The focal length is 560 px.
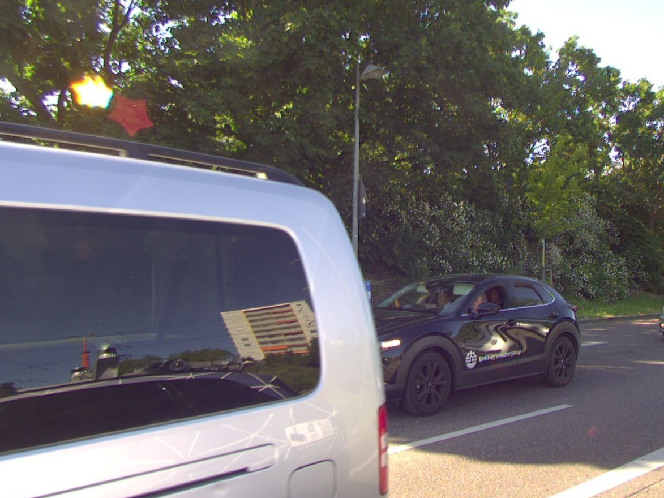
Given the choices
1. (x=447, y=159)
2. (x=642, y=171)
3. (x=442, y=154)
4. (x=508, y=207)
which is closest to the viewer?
(x=442, y=154)

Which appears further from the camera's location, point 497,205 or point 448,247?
point 497,205

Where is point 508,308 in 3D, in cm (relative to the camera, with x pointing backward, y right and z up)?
(-682, 220, -70)

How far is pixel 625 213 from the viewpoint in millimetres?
28668

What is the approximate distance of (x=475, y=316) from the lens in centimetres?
656

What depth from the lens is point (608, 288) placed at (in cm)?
2354

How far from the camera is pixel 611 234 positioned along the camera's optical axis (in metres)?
28.3

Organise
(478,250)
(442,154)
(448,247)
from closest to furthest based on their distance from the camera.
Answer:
(442,154)
(448,247)
(478,250)

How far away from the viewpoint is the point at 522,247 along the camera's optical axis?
24.0 m

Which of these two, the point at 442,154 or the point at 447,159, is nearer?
the point at 442,154

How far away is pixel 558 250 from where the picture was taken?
79.8 ft

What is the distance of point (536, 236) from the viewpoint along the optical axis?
2475 cm

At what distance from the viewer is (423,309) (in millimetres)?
6636

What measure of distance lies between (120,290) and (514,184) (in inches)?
998

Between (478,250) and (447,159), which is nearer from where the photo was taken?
(447,159)

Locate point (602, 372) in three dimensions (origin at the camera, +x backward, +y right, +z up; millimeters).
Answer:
(-8409, 4211, -1848)

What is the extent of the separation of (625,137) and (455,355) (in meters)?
25.9

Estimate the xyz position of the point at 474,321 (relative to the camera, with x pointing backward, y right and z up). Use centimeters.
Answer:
(-631, 164, -80)

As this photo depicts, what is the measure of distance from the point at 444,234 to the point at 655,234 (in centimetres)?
1511

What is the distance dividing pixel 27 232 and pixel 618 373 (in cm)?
877

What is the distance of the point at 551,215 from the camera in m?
20.6

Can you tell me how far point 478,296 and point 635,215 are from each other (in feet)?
87.1

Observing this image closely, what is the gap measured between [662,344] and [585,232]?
14.9 m
